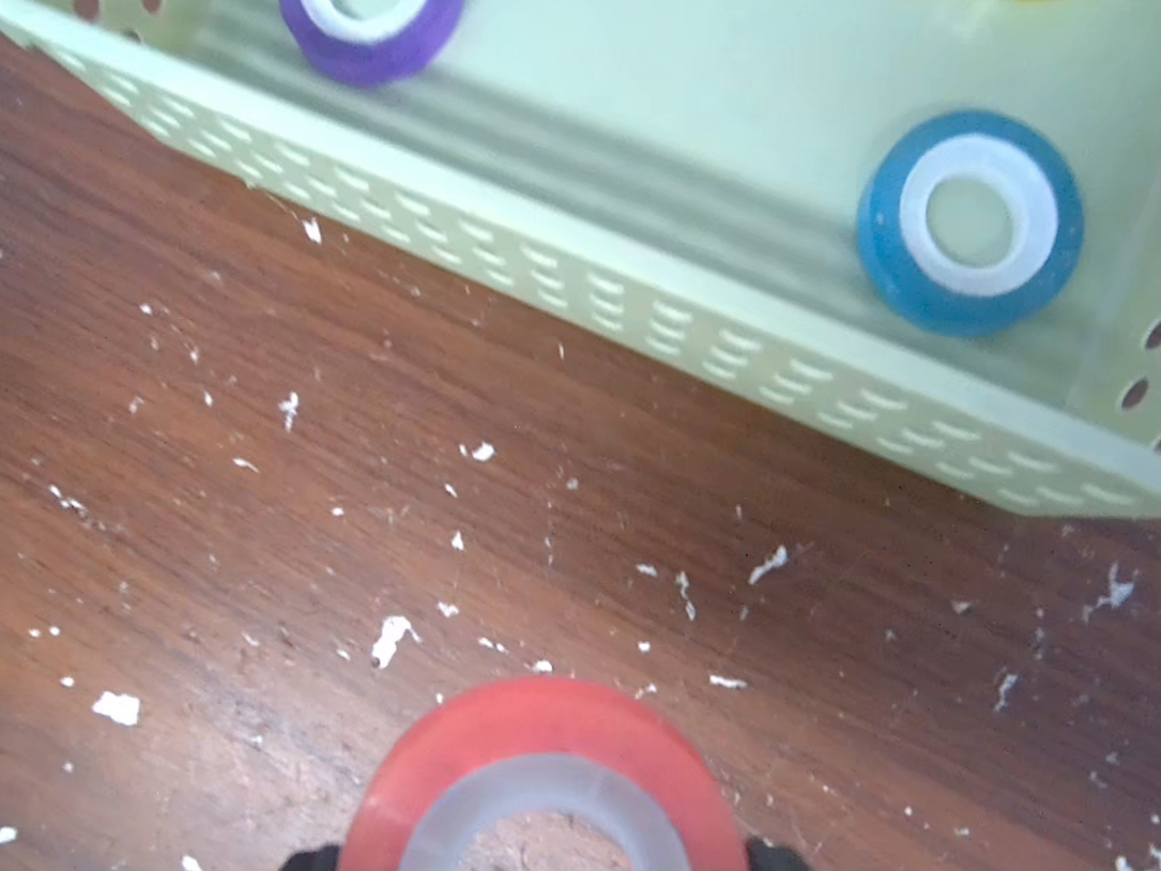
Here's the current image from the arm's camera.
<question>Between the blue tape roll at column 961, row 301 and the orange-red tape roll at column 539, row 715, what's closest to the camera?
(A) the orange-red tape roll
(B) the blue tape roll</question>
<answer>A</answer>
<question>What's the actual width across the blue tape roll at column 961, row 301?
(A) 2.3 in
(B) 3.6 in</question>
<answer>A</answer>
